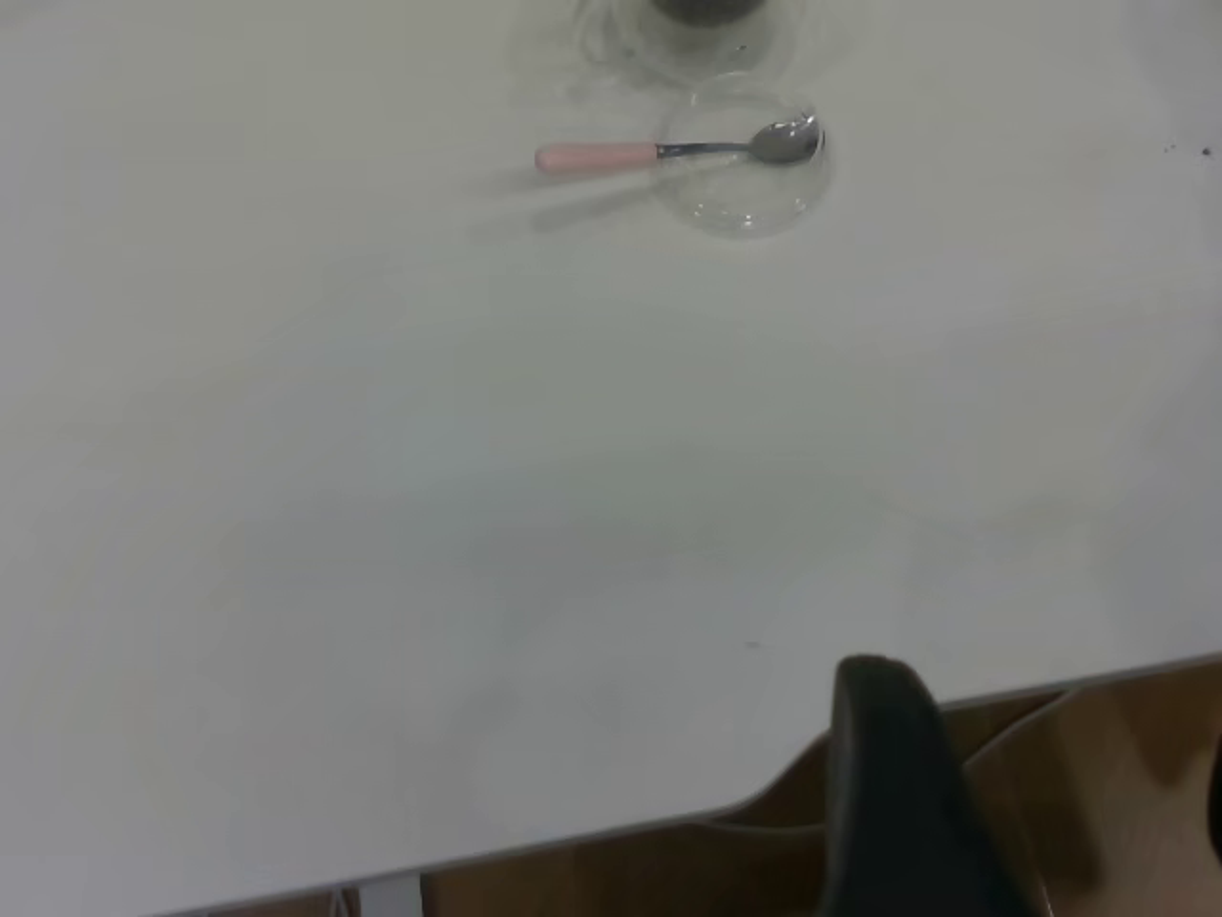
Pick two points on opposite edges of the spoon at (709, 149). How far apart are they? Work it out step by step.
Actual span ~ 14.1 cm
Opposite edges: (540, 169), (824, 136)
Span in the image = sqrt((824 - 540)**2 + (169 - 136)**2) = 286 px
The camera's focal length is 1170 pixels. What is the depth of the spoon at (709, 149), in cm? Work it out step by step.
Depth = focal length * actual span / span in the image = 1170 * 14.1 / 286 = 57.7 cm
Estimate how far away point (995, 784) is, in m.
1.247
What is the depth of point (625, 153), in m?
0.570
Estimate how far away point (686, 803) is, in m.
0.449
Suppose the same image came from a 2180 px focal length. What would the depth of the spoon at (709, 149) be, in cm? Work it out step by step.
Depth = focal length * actual span / span in the image = 2180 * 14.1 / 286 = 107.5 cm
